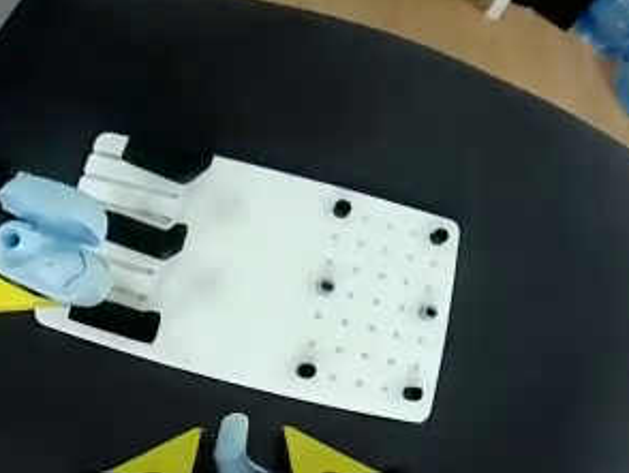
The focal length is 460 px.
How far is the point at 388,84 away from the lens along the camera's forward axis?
1.283 feet

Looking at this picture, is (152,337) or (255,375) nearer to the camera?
(152,337)

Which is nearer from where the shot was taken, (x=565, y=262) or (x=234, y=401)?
(x=234, y=401)

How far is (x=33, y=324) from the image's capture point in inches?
10.99

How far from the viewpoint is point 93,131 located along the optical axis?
33.3cm

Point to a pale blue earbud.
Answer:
(236, 471)

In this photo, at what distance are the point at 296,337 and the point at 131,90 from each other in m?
0.24

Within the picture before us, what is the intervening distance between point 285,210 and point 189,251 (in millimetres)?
76

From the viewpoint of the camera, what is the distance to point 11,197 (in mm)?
146

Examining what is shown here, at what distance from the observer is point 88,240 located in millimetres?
152

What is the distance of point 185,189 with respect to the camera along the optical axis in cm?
32.3

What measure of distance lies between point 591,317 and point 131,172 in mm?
418

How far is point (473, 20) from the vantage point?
58.61 inches

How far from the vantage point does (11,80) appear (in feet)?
1.10

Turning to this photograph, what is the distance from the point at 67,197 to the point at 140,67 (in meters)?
0.26

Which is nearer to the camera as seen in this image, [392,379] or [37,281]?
[37,281]

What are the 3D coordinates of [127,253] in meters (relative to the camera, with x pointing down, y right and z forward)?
(0.011, -0.132, 0.302)

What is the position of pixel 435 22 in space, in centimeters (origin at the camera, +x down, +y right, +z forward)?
(-76.1, 44.5, 144.8)
